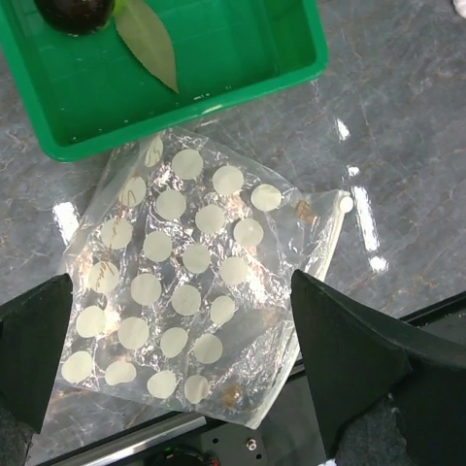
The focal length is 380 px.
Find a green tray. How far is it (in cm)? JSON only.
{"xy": [91, 99], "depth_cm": 34.0}
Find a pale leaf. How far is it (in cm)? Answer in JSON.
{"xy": [141, 28], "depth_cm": 33.8}
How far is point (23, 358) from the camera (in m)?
0.103
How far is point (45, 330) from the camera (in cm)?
11.9
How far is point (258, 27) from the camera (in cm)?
36.0
